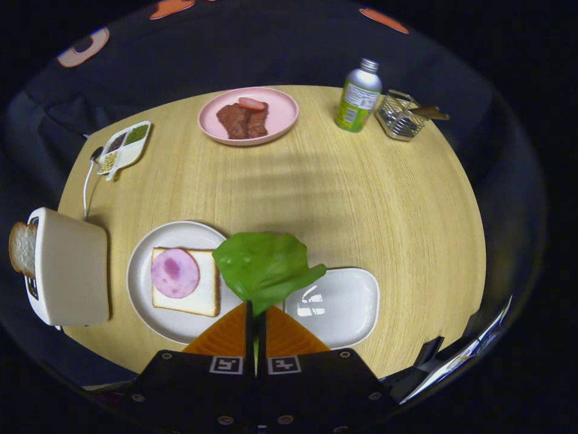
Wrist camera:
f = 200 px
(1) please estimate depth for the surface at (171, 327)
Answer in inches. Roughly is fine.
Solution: 9
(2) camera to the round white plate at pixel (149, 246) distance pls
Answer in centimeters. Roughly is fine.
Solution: 25
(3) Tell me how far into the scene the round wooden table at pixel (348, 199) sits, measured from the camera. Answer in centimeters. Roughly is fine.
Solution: 31
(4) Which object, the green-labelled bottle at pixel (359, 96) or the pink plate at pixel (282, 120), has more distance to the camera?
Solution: pink plate
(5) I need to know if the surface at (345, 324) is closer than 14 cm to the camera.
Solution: nope
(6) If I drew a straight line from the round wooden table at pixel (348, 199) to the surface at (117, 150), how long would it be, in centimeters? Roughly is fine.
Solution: 54
